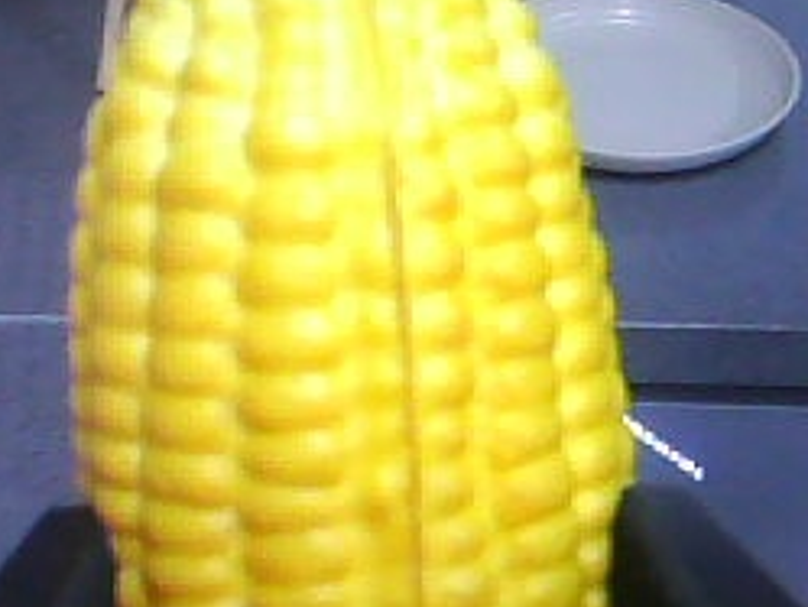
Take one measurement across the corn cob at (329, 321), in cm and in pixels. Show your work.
True size ≈ 3.9 cm
Endpoints: (75, 328), (611, 315)
Size in the image = √((611 − 75)² + (328 − 315)²) = 536 px
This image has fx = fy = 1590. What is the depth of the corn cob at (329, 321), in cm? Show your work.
Depth = focal length × true size ÷ size in the image = 1590 × 3.9 ÷ 536 = 11.6 cm
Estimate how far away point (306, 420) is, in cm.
10.5
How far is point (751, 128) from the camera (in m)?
0.906
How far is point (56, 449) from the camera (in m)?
0.721
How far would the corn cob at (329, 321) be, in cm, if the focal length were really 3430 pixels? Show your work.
Depth = focal length × true size ÷ size in the image = 3430 × 3.9 ÷ 536 = 25.0 cm
